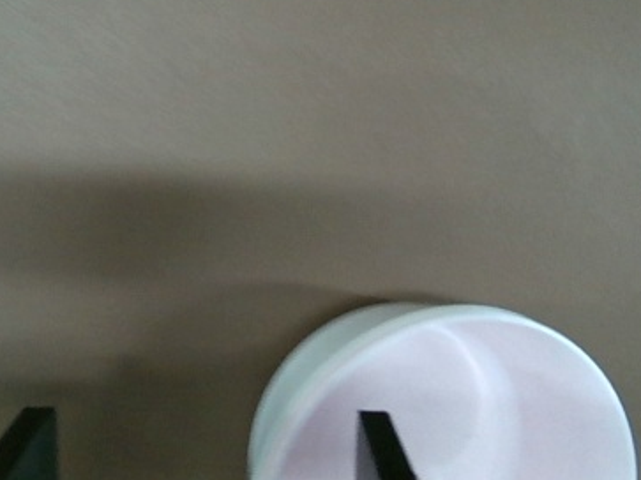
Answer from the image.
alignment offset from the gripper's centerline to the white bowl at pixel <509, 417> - 9.9 centimeters right, then 2.5 centimeters down
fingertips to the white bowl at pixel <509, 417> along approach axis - 6.6 centimeters
